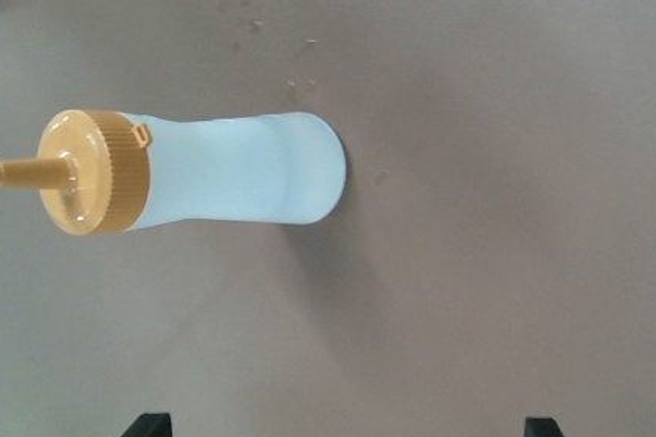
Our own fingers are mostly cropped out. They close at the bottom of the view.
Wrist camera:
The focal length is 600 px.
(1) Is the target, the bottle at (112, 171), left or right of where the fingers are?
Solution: left
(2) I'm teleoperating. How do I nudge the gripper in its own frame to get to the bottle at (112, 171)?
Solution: 0.100 meters left, 0.068 meters up and 0.083 meters forward
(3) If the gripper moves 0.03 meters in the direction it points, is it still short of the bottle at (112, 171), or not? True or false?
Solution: true
